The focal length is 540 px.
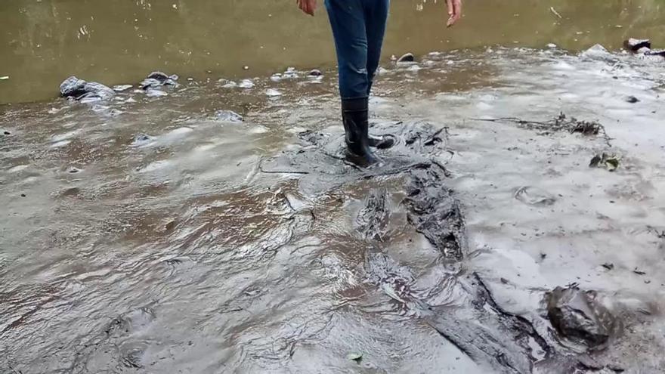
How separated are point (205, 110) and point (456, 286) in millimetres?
2832

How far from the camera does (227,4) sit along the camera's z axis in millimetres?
8664

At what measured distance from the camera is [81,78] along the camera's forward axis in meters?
5.47

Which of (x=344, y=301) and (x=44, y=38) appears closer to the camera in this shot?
(x=344, y=301)

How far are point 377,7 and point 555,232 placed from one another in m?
1.51

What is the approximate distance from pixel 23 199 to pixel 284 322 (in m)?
1.84

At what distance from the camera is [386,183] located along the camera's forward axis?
2.88 m

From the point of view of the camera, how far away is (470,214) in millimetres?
2504

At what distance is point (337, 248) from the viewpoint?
2.34m

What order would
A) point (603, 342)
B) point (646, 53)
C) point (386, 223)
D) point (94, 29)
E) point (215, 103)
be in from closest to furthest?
point (603, 342), point (386, 223), point (215, 103), point (646, 53), point (94, 29)

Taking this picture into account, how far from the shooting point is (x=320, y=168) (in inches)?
123

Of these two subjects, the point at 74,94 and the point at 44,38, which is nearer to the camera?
the point at 74,94

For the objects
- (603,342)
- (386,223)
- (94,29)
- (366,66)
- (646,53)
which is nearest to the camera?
(603,342)

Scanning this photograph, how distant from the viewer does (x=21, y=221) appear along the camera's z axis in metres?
2.66

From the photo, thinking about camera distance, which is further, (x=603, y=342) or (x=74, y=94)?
(x=74, y=94)

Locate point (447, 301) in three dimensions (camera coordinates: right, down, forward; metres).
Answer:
(0.42, 0.42, 1.97)

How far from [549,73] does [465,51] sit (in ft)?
4.20

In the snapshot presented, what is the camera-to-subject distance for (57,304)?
2.05 m

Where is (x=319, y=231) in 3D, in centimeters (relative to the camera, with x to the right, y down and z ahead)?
(-6, 20, 246)

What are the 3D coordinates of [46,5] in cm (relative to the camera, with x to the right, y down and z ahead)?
(-469, -298, 885)

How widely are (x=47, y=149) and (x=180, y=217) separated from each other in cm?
151

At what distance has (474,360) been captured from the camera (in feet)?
5.59

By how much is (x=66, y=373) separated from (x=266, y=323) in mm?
654
